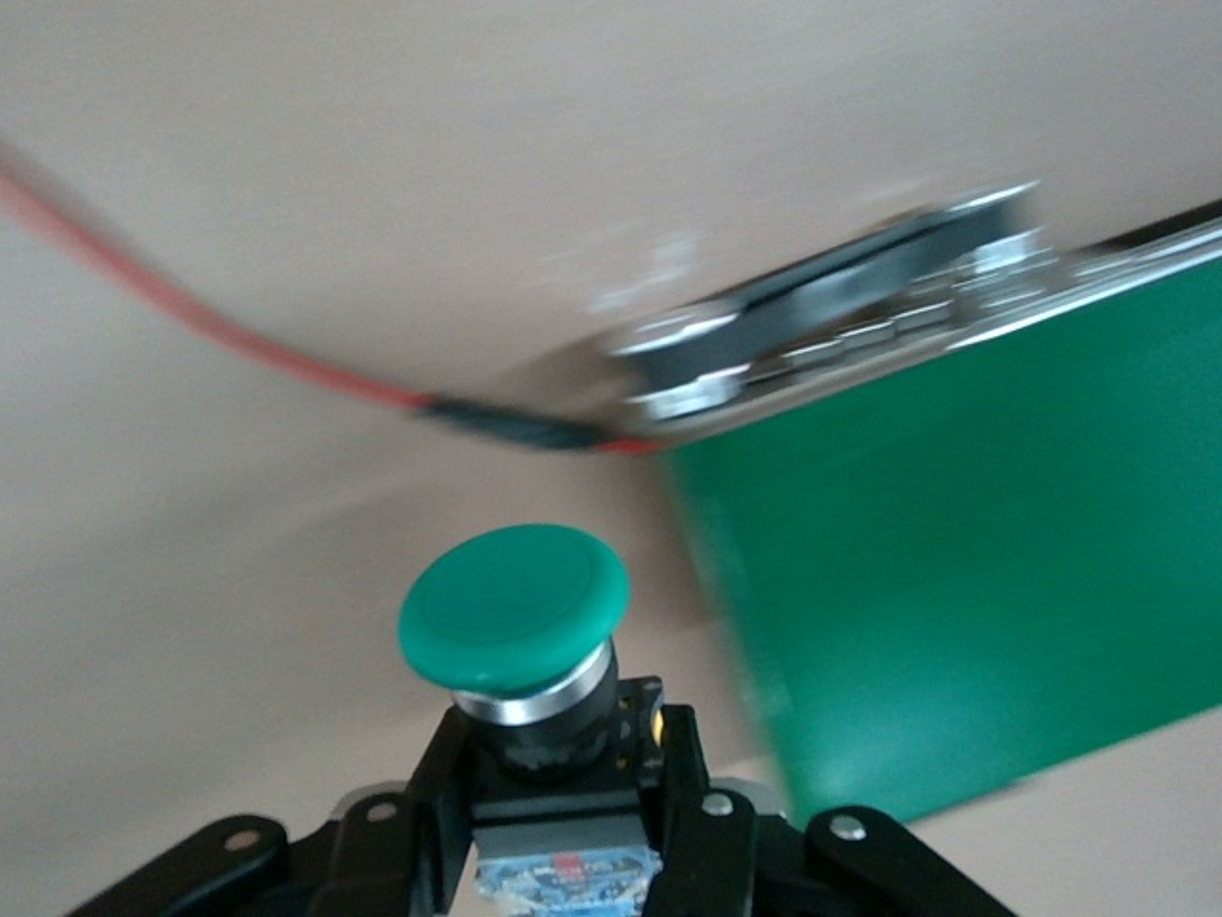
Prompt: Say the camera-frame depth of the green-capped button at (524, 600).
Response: 11.6 centimetres

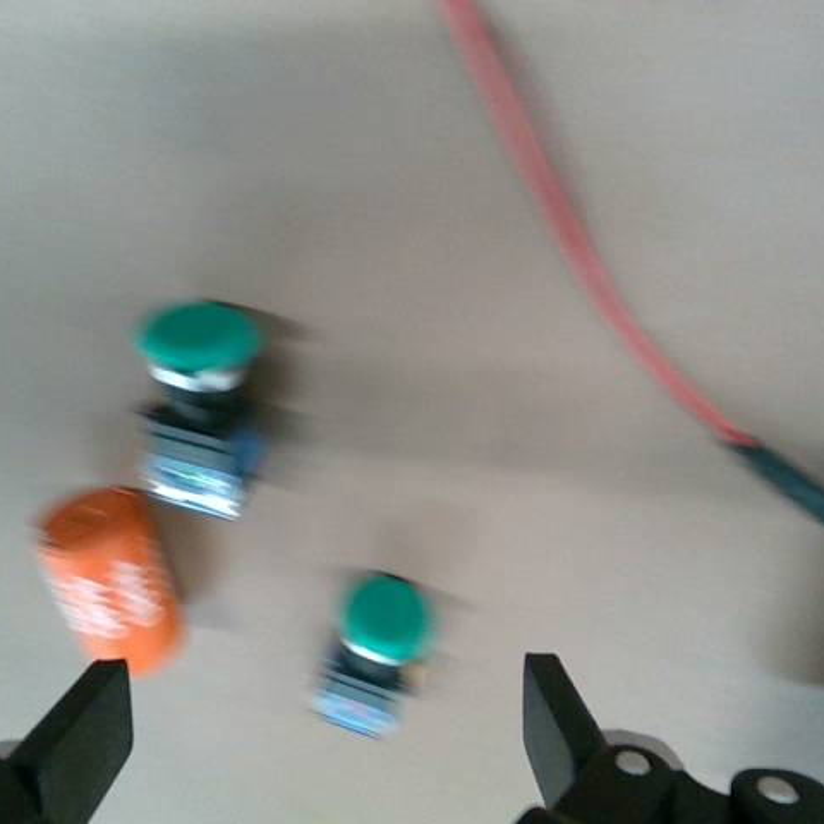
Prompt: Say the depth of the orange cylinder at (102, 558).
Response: 27.9 centimetres

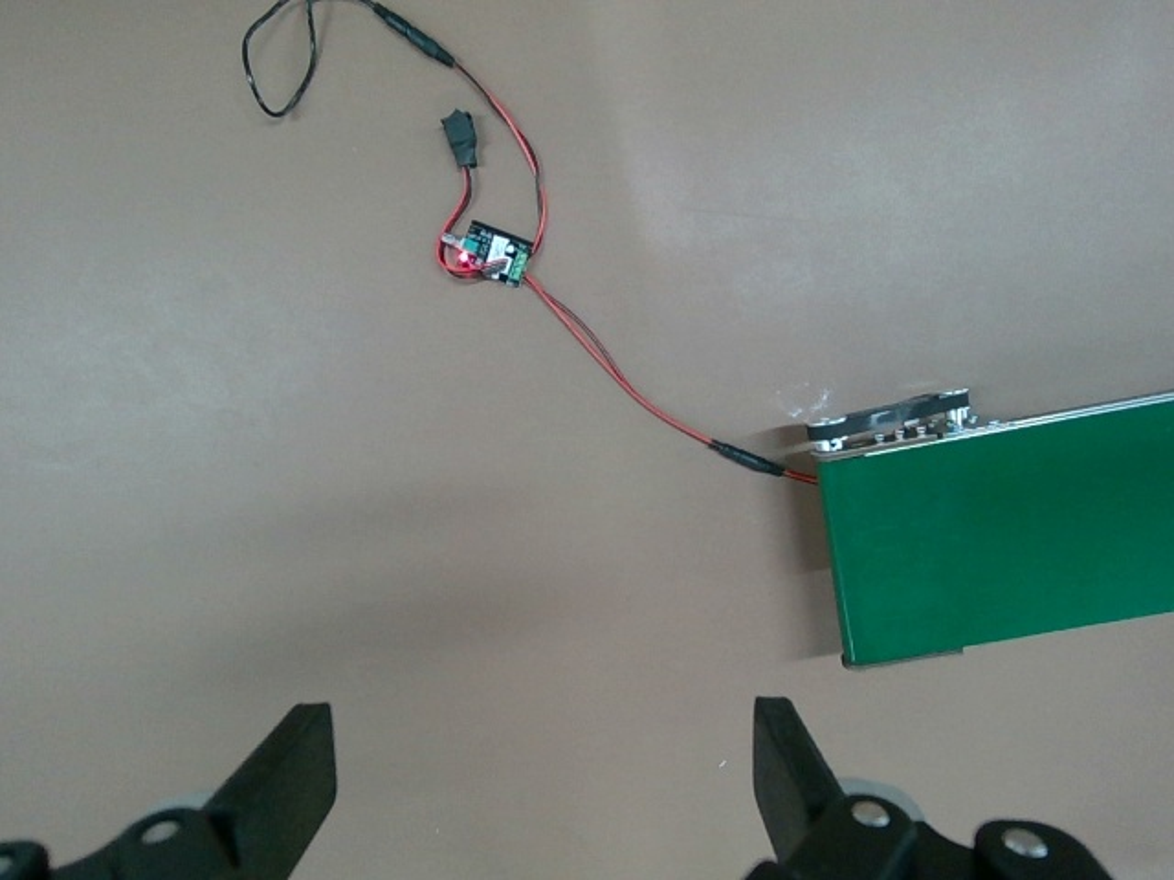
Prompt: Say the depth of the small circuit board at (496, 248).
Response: 52.3 centimetres

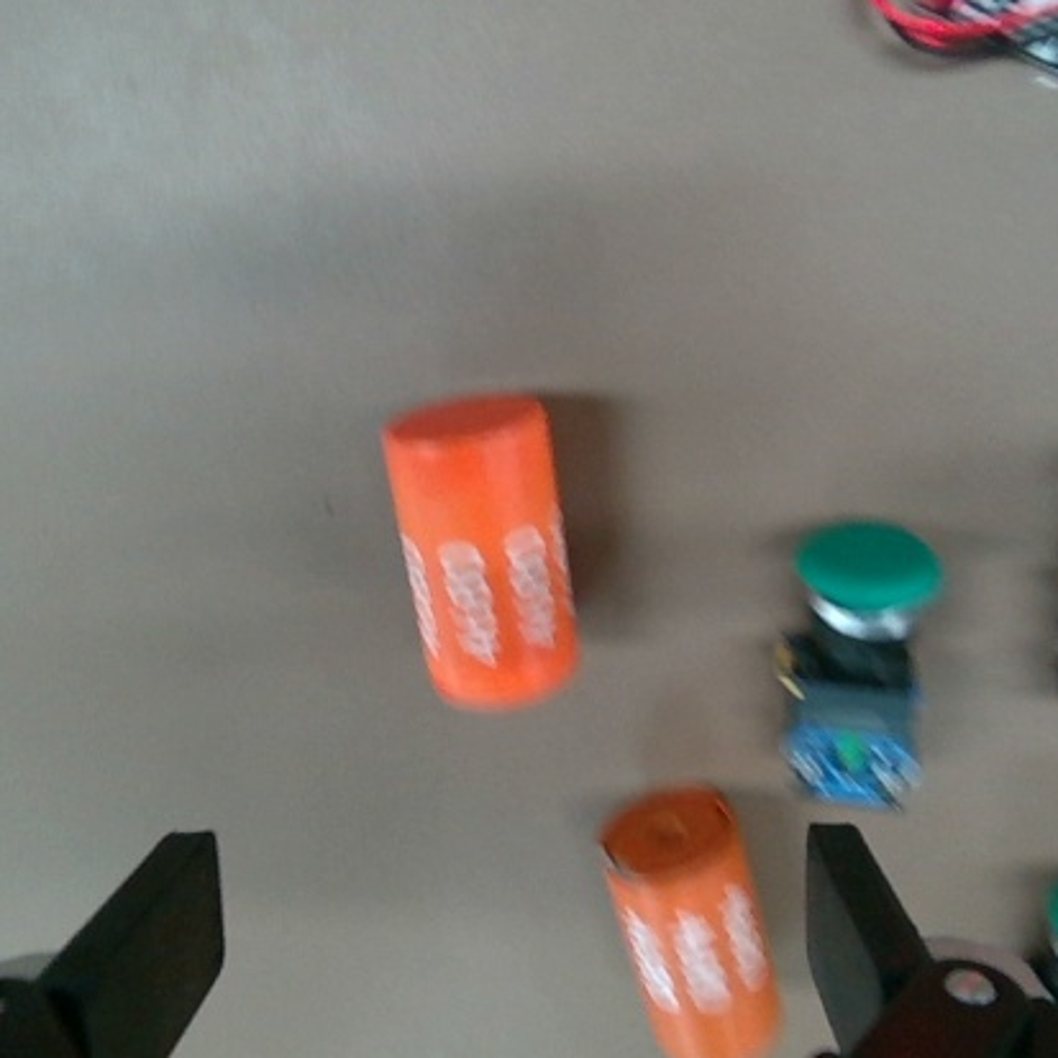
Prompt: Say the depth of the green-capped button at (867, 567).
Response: 26.5 centimetres

